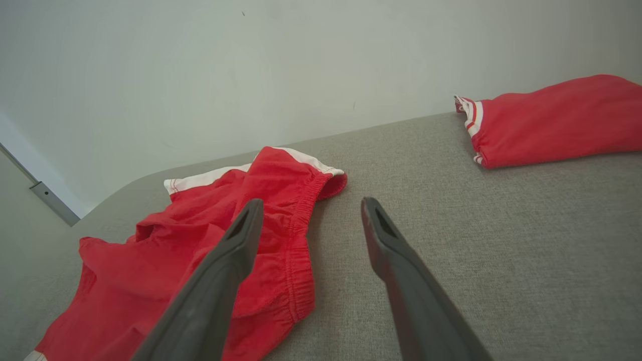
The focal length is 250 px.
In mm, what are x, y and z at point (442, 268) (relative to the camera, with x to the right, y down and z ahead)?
(88, 65, 176)

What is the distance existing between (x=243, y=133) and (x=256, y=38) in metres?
0.231

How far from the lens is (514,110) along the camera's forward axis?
26.5 centimetres

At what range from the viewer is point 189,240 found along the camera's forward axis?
0.247m

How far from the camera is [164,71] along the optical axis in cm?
59.3

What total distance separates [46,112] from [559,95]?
1.234 metres

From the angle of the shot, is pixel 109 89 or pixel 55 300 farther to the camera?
pixel 109 89

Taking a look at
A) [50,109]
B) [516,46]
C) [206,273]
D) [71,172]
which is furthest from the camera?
[71,172]

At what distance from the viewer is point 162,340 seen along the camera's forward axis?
5.3 centimetres

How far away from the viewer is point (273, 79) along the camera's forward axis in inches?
22.01

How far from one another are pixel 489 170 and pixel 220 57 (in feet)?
1.860

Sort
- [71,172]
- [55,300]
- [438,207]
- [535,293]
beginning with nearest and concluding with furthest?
1. [535,293]
2. [438,207]
3. [55,300]
4. [71,172]

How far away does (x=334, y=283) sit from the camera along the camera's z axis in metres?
0.191

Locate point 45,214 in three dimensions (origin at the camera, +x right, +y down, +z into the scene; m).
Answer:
(-0.997, 0.133, 0.840)

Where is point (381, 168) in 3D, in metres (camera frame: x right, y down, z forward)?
(0.072, -0.012, 0.292)

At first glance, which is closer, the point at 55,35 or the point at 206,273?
the point at 206,273

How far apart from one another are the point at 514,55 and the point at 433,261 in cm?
49.1

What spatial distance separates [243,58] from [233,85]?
6.9 centimetres

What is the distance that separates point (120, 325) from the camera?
0.671ft

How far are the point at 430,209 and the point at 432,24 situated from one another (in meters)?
0.407

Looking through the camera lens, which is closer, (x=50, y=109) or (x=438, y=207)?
(x=438, y=207)

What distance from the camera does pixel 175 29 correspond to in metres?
0.535

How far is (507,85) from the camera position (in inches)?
19.00
